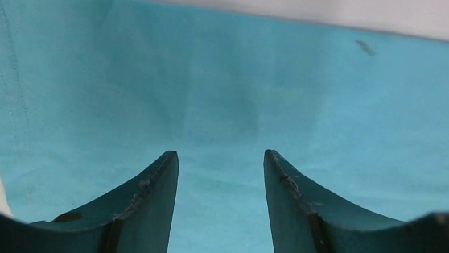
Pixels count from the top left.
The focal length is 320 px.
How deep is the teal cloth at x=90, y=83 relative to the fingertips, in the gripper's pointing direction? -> about 1.2 inches
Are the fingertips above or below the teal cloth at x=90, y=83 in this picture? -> below
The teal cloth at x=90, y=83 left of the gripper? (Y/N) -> Y
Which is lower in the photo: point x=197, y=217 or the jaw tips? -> point x=197, y=217
